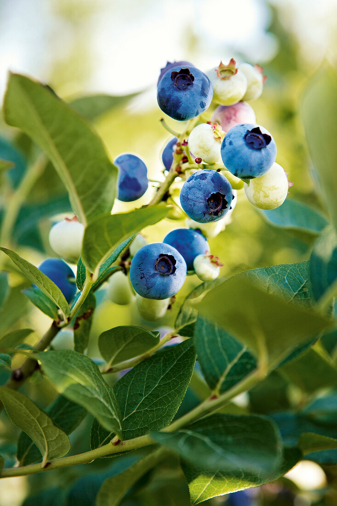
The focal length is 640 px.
What's the range from the camera to the green leaf at (64, 145)?
(1) 447 millimeters
(2) 257 millimeters
(3) 147 millimeters
Answer:
(3)
please estimate depth for the cluster of blueberries
(1) 80 millimeters
(2) 740 millimeters
(3) 352 millimeters
(4) 167 millimeters
Answer:
(4)
what's the real distance the unripe white berry at (268, 188) to the blueberry at (157, 271)
(1) 59 millimeters
(2) 23 millimeters
(3) 14 millimeters
(4) 37 millimeters
Answer:
(4)
Give me the depth of point (78, 124).
(1) 93 millimeters
(2) 145 millimeters
Answer:
(2)
Estimate how far from the lens the blueberry at (157, 271) is.
(1) 169 millimeters
(2) 356 millimeters
Answer:
(1)
What depth would a depth sensor at the camera report for the unripe white berry at (268, 188)?
(1) 357 millimeters
(2) 169 millimeters
Answer:
(2)
